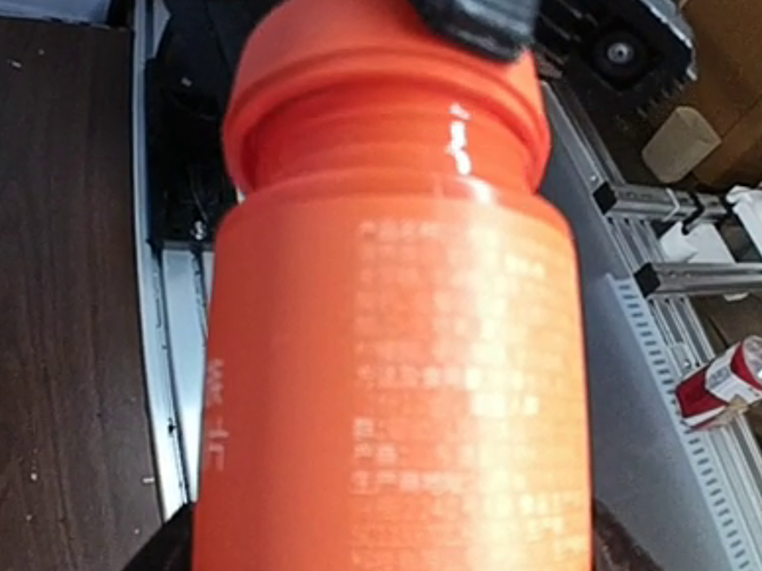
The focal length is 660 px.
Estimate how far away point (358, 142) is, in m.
0.078
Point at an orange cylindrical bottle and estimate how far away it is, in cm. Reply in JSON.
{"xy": [397, 471], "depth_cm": 6.0}
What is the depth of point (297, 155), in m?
0.080
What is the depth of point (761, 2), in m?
2.274
